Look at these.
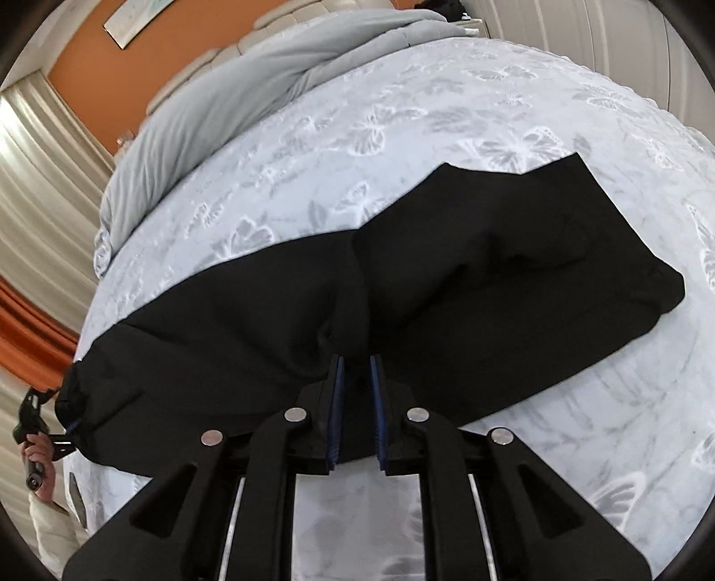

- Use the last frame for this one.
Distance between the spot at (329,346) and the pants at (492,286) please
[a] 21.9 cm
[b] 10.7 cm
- [b] 10.7 cm
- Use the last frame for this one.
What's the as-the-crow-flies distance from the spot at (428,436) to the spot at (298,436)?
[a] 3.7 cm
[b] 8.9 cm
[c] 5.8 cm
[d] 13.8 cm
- [a] 3.7 cm
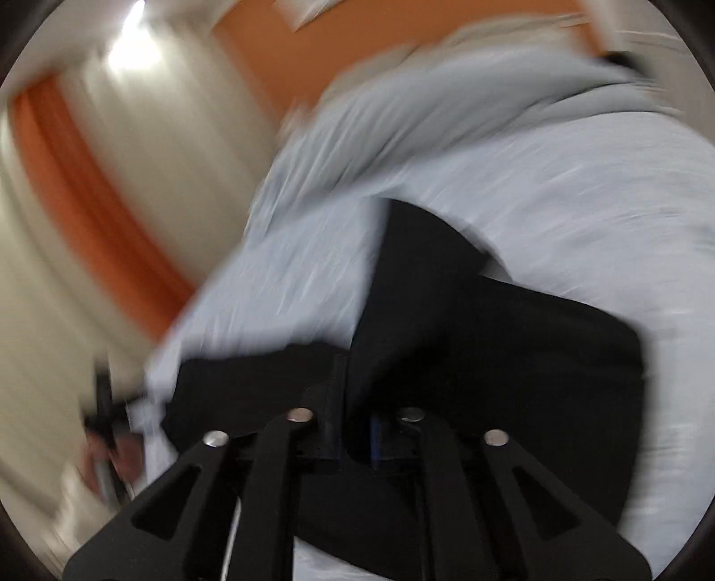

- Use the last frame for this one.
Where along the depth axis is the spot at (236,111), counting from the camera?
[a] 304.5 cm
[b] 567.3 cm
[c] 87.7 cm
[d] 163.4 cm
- [d] 163.4 cm
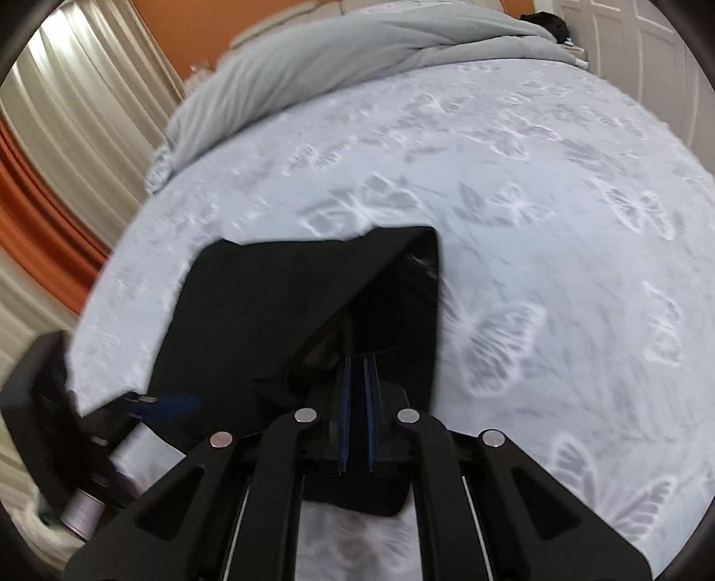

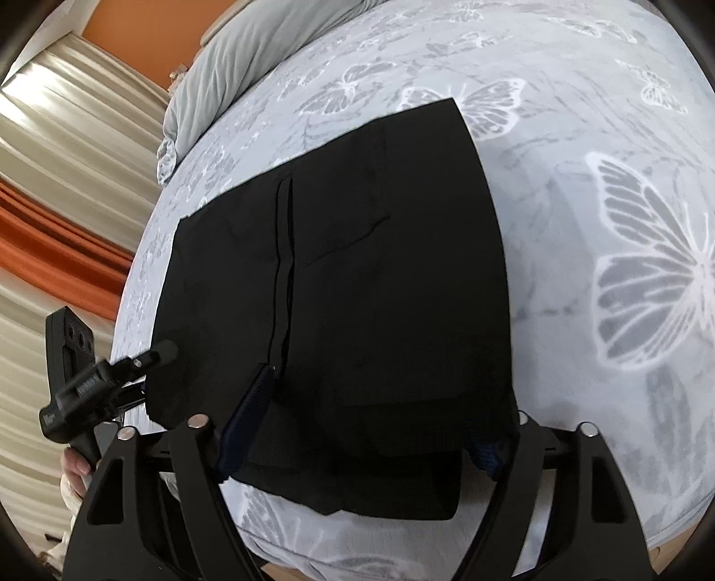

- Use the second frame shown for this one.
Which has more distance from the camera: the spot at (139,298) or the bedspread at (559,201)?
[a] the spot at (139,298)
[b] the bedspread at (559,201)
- [a] the spot at (139,298)
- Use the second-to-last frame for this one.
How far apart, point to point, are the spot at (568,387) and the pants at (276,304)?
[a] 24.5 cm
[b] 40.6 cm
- [a] 24.5 cm
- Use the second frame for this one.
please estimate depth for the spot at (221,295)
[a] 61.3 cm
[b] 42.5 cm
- [a] 61.3 cm
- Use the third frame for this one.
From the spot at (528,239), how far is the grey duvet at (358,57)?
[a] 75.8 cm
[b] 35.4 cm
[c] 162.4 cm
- [a] 75.8 cm
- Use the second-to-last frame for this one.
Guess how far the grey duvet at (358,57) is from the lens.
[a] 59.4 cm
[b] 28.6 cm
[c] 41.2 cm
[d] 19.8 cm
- [a] 59.4 cm
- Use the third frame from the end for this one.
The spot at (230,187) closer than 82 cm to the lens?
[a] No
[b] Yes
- [a] No
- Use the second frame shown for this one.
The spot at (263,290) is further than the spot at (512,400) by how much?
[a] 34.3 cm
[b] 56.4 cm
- [a] 34.3 cm
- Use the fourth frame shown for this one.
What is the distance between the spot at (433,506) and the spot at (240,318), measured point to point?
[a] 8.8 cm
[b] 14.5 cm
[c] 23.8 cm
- [b] 14.5 cm
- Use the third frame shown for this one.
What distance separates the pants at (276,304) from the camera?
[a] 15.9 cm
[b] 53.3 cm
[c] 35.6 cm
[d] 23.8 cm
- [d] 23.8 cm
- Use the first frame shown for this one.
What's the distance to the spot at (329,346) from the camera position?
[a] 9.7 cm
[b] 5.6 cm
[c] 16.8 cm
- [c] 16.8 cm
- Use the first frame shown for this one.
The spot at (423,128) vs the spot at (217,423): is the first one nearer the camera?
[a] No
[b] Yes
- [a] No
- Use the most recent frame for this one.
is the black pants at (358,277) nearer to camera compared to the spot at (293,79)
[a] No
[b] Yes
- [b] Yes
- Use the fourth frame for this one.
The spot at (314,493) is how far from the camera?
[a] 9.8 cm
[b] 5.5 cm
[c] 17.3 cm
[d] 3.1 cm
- [a] 9.8 cm
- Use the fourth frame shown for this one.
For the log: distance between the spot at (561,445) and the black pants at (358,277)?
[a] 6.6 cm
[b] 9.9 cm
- [b] 9.9 cm
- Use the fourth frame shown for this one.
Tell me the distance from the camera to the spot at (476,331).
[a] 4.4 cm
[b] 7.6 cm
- [b] 7.6 cm
